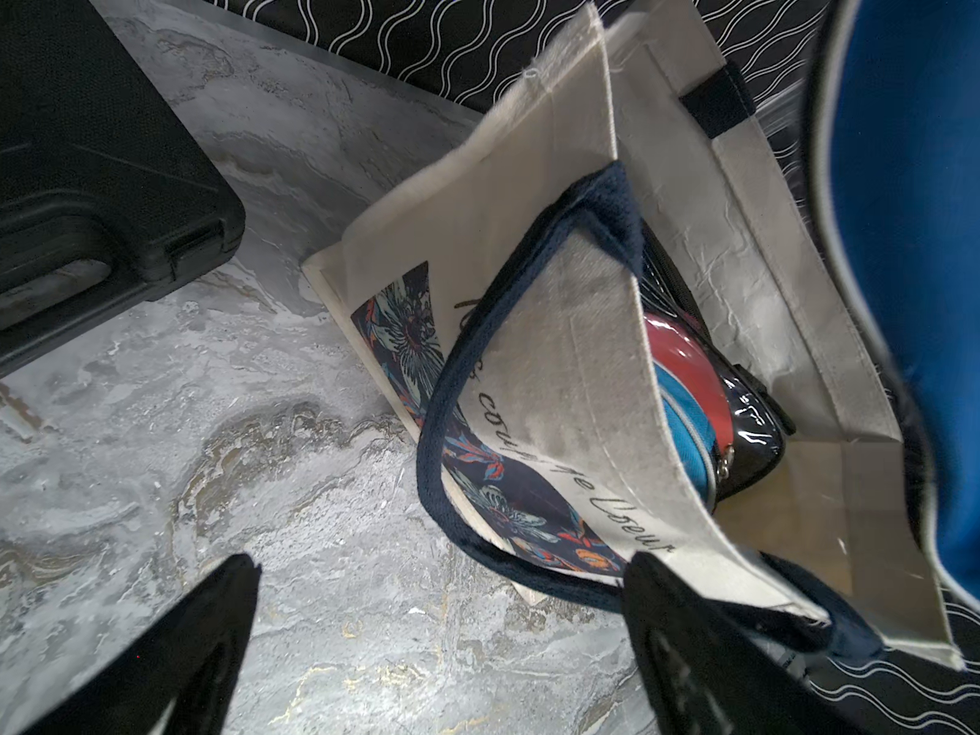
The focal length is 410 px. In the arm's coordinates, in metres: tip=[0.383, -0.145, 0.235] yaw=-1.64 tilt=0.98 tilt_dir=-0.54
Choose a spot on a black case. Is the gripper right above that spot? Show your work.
Black case: at (34, 162)
Spot straight below the gripper: (252, 543)
Gap right in the image ≈ -0.137 m
Gap up in the image ≈ 0.163 m
Image right, in the arm's axes = (cos(yaw), sin(yaw)) = (cos(-1.64), sin(-1.64)) = (-0.069, -0.998)
Image up, in the arm's axes = (-sin(yaw), cos(yaw)) = (0.998, -0.069)
Move = gap right * image right + gap up * image up = -0.137 * (-0.069, -0.998) + 0.163 * (0.998, -0.069) = (0.172, 0.125) m
New position = tip + move = (0.383, -0.145) + (0.172, 0.125) = (0.555, -0.020) m
Distance to move = sqrt(0.172^2 + 0.125^2) = 0.213 m
Lined up (within 0.02 m)? 0.213 >= 0.02, so no
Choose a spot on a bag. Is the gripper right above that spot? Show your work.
Bag: at (536, 253)
Spot straight below the gripper: (252, 543)
Gap right in the image ≈ 0.036 m
Gap up in the image ≈ 0.095 m
Image right, in the arm's axes = (cos(yaw), sin(yaw)) = (cos(-1.64), sin(-1.64)) = (-0.069, -0.998)
Image up, in the arm's axes = (-sin(yaw), cos(yaw)) = (0.998, -0.069)
Move = gap right * image right + gap up * image up = 0.036 * (-0.069, -0.998) + 0.095 * (0.998, -0.069) = (0.092, -0.042) m
New position = tip + move = (0.383, -0.145) + (0.092, -0.042) = (0.475, -0.187) m
Distance to move = sqrt(0.092^2 + (-0.042)^2) = 0.101 m
Lined up (within 0.02 m)? 0.101 >= 0.02, so no
